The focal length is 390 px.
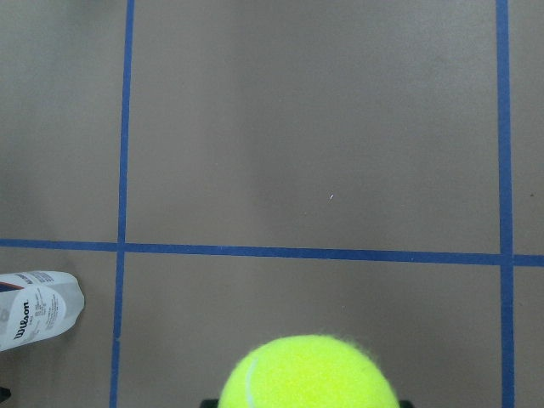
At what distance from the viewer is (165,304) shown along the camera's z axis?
1.419 feet

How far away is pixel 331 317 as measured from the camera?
0.38m

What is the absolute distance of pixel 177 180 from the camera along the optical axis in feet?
1.45

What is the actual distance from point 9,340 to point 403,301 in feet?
1.23

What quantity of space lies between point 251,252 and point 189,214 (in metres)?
0.08

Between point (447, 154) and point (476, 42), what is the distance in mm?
109

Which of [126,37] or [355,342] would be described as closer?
[355,342]

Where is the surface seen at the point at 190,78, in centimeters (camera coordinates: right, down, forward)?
(-9.2, -14.1, 44.5)

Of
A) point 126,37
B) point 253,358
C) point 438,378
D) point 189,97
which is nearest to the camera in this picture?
point 253,358

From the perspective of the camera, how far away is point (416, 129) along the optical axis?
37.6cm

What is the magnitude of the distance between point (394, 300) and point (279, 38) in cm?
29.3

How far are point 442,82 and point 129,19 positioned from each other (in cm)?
36.6

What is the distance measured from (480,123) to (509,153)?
3.7 cm

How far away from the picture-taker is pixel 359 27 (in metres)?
0.40

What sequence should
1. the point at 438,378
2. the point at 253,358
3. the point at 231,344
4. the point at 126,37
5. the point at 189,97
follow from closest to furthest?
the point at 253,358
the point at 438,378
the point at 231,344
the point at 189,97
the point at 126,37

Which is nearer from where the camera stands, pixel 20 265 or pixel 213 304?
pixel 213 304

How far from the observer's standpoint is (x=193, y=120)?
440 mm

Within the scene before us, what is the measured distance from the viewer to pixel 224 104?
1.416 ft

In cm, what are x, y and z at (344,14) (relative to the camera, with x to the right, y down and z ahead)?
(7.5, -19.4, 40.3)

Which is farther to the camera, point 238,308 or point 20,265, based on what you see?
point 20,265

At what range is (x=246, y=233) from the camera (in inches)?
16.30

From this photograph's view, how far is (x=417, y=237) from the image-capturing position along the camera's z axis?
368 millimetres

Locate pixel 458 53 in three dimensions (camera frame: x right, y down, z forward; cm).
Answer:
(17.7, -14.2, 37.1)
